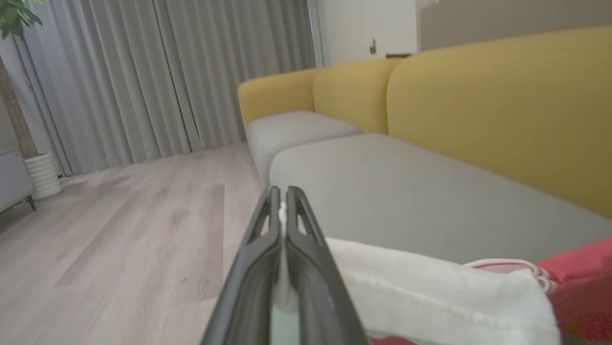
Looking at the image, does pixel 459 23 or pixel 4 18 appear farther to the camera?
pixel 4 18

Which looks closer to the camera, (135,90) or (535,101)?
(535,101)

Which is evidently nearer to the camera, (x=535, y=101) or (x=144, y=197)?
(x=535, y=101)

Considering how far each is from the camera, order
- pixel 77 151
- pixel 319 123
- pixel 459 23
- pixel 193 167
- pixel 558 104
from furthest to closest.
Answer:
pixel 77 151 → pixel 193 167 → pixel 319 123 → pixel 459 23 → pixel 558 104

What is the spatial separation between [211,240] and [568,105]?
4.313ft

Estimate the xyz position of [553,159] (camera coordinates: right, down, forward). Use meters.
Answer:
(0.576, -0.030, 0.736)

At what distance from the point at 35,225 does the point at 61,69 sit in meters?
1.805

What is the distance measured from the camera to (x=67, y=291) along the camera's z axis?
1121 millimetres

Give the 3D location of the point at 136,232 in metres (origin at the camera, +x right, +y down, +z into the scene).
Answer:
(-0.911, 0.325, 1.557)

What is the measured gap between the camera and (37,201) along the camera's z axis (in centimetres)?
232.2

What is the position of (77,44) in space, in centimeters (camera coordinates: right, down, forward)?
(-224.8, -126.7, 275.4)

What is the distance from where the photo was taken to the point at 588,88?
2.110 ft

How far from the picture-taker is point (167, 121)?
10.344 ft

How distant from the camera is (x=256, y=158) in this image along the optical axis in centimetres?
184.6

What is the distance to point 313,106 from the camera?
2.595 meters

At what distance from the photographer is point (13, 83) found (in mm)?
2555

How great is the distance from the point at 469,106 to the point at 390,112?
0.504 m

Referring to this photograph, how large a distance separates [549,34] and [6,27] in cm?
313.8

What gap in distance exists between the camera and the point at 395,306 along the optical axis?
11.1 centimetres

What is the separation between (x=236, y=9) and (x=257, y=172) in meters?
1.898

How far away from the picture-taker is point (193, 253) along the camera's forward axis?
1295 mm

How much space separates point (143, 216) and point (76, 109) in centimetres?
200.6

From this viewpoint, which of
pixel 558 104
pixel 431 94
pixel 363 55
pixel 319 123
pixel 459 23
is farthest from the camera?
pixel 363 55
